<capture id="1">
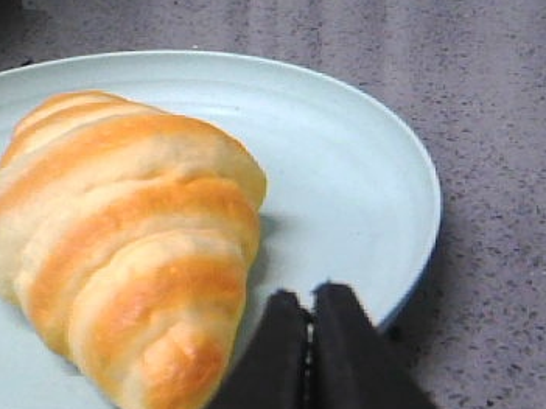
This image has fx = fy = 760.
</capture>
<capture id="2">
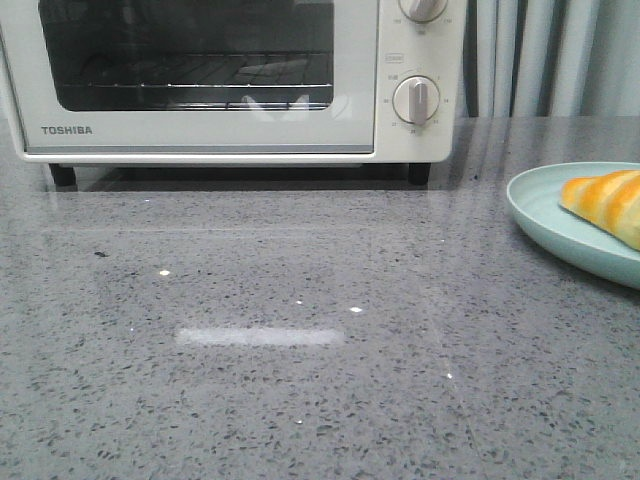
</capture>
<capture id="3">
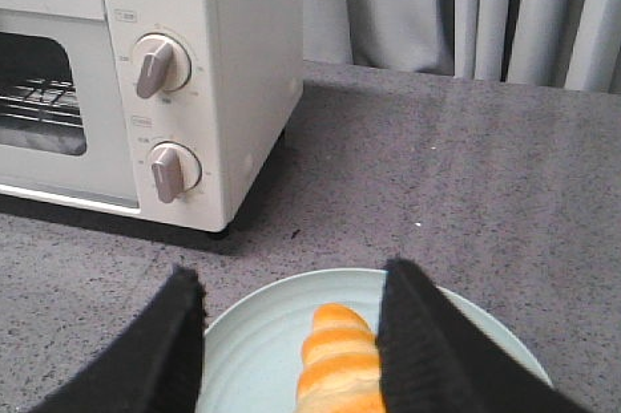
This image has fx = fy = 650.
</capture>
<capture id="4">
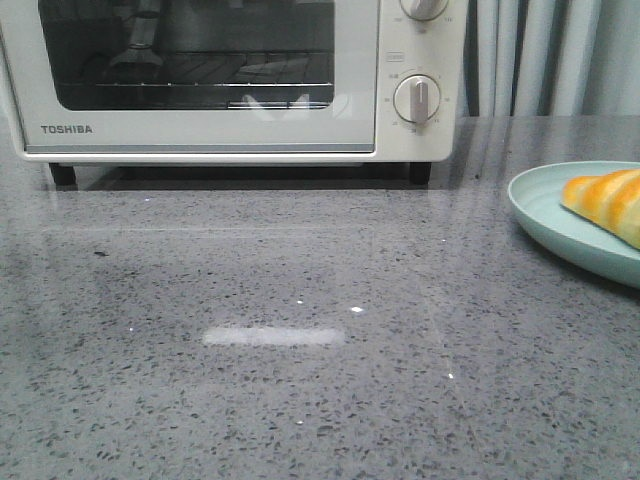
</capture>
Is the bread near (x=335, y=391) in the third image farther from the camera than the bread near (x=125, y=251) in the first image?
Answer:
yes
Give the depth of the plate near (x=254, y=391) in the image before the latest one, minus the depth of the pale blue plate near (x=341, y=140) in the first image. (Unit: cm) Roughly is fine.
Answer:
9
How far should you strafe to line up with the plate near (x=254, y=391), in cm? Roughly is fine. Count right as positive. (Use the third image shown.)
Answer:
-2
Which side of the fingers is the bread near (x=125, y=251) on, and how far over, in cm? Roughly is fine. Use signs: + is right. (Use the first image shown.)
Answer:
-5
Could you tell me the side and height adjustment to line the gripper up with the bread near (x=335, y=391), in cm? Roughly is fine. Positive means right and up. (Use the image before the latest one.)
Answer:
(2, -16)
